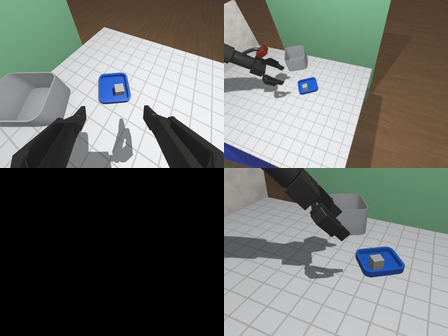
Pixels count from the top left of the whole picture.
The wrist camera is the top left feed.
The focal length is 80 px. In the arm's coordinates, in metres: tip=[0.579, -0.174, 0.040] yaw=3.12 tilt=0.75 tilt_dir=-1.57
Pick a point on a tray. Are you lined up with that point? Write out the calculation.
Tray: at (110, 89)
Spot straight below the gripper: (114, 120)
Gap right in the image ~ -0.012 m
Gap up in the image ~ 0.094 m
Image right, in the arm's axes = (cos(yaw), sin(yaw)) = (cos(3.12), sin(3.12)) = (-1.000, 0.022)
Image up, in the arm's axes = (-sin(yaw), cos(yaw)) = (-0.022, -1.000)
Move = gap right * image right + gap up * image up = -0.012 * (-1.000, 0.022) + 0.094 * (-0.022, -1.000) = (0.010, -0.094) m
New position = tip + move = (0.579, -0.174) + (0.010, -0.094) = (0.589, -0.268) m
Distance to move = sqrt(0.010**2 + (-0.094)**2) = 0.095 m
Lined up (within 0.02 m)? 0.095 >= 0.02, so no
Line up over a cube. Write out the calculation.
Cube: at (119, 89)
Spot straight below the gripper: (114, 120)
Gap right in the image ~ 0.016 m
Gap up in the image ~ 0.081 m
Image right, in the arm's axes = (cos(yaw), sin(yaw)) = (cos(3.12), sin(3.12)) = (-1.000, 0.022)
Image up, in the arm's axes = (-sin(yaw), cos(yaw)) = (-0.022, -1.000)
Move = gap right * image right + gap up * image up = 0.016 * (-1.000, 0.022) + 0.081 * (-0.022, -1.000) = (-0.018, -0.081) m
New position = tip + move = (0.579, -0.174) + (-0.018, -0.081) = (0.561, -0.255) m
Distance to move = sqrt((-0.018)**2 + (-0.081)**2) = 0.083 m
Lined up before the move (within 0.02 m)? 0.083 >= 0.02, so no
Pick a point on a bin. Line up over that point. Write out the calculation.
Bin: at (31, 98)
Spot straight below the gripper: (114, 120)
Gap right in the image ~ -0.263 m
Gap up in the image ~ 0.069 m
Image right, in the arm's axes = (cos(yaw), sin(yaw)) = (cos(3.12), sin(3.12)) = (-1.000, 0.022)
Image up, in the arm's axes = (-sin(yaw), cos(yaw)) = (-0.022, -1.000)
Move = gap right * image right + gap up * image up = -0.263 * (-1.000, 0.022) + 0.069 * (-0.022, -1.000) = (0.261, -0.075) m
New position = tip + move = (0.579, -0.174) + (0.261, -0.075) = (0.840, -0.249) m
Distance to move = sqrt(0.261**2 + (-0.075)**2) = 0.272 m
Lined up before the move (within 0.02 m)? 0.272 >= 0.02, so no
